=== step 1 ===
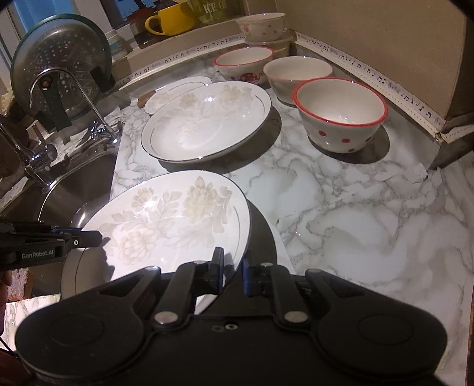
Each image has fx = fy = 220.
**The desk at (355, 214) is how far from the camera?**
about 8.0 inches

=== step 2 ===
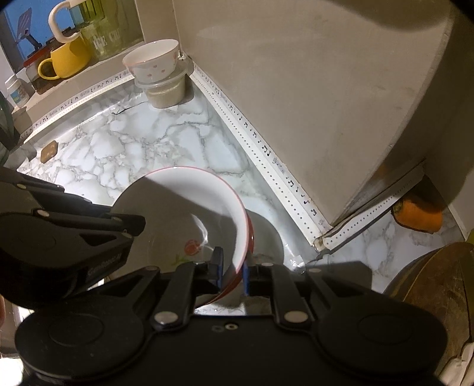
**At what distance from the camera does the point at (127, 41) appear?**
about 13.9 inches

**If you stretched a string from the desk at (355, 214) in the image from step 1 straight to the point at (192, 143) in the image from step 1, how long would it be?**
about 9.4 inches

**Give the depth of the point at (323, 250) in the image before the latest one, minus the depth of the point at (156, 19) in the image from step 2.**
-5.2 inches

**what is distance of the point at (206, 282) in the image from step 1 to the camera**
about 3.8 inches

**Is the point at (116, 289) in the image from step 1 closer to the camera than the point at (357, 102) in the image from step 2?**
yes

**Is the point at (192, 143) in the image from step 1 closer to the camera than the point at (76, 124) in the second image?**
yes

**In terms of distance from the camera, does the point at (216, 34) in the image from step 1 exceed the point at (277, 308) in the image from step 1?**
yes

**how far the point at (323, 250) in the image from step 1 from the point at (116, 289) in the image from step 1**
about 7.0 inches

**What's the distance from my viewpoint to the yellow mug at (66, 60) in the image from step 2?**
about 11.6 inches

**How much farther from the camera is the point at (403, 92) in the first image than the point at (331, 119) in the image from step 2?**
2.6 inches

